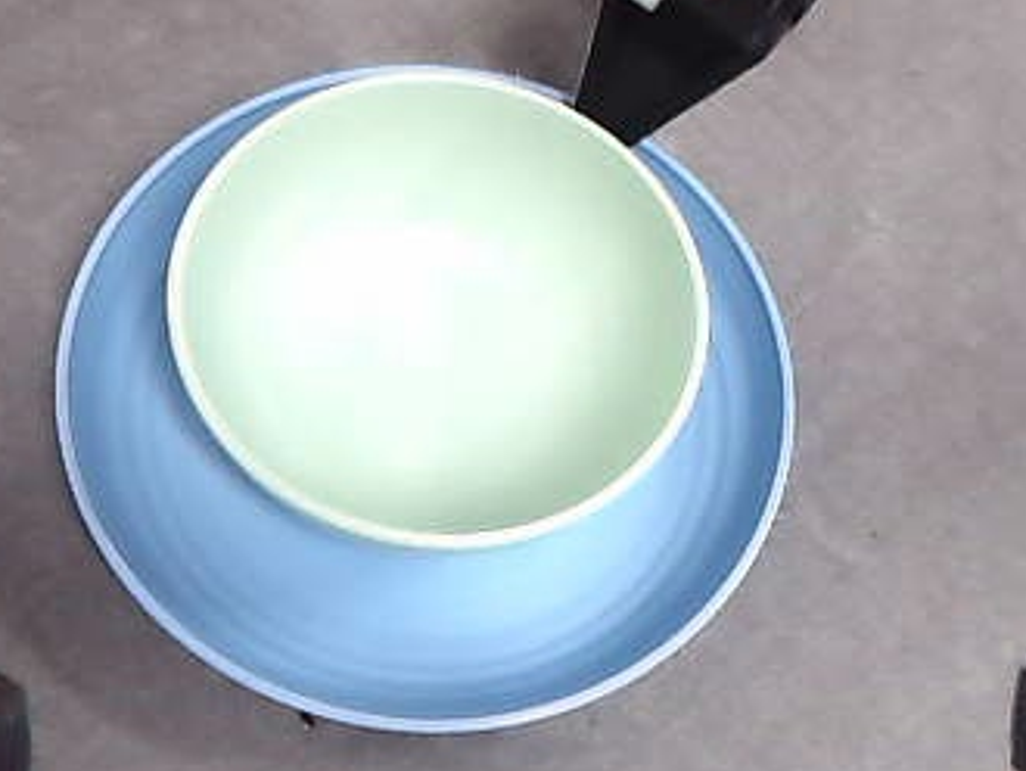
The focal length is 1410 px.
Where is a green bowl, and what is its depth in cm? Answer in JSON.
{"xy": [436, 306], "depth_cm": 40.8}
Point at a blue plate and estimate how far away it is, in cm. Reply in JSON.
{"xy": [349, 629], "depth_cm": 36.2}
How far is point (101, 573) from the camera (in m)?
0.375
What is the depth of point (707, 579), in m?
0.370
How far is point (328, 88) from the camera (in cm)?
42.0
